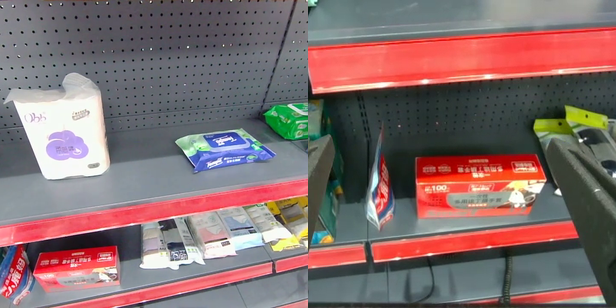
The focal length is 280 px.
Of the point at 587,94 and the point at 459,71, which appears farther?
the point at 587,94

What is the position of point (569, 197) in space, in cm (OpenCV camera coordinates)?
(4.2, 1.7, 11.7)

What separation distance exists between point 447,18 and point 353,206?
1.506 ft

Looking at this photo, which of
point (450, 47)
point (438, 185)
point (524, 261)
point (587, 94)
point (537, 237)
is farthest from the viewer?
point (524, 261)

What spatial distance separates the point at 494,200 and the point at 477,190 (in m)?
0.054

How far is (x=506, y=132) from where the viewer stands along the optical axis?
0.781 meters

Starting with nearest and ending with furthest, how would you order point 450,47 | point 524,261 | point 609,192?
point 609,192 → point 450,47 → point 524,261

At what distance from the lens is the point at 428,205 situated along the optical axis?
54.8cm

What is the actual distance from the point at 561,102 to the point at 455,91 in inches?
11.40

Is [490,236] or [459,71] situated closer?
[459,71]

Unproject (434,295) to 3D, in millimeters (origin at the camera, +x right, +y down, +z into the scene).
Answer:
(-86, 435, 846)

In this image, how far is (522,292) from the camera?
88.7cm

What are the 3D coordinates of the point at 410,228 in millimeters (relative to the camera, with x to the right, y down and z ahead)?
(-108, 154, 568)

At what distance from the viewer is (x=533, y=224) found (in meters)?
0.613

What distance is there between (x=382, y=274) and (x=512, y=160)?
589mm

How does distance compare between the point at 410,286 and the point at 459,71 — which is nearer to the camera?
the point at 459,71

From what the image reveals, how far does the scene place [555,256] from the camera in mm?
970

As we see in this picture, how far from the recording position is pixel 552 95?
0.751 m

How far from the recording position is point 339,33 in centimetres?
23.0

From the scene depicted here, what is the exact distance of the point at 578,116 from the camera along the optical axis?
0.751 metres

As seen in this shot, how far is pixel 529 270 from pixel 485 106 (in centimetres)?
55.7

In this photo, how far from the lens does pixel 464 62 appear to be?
261 mm

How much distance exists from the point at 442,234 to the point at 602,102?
1.832 ft
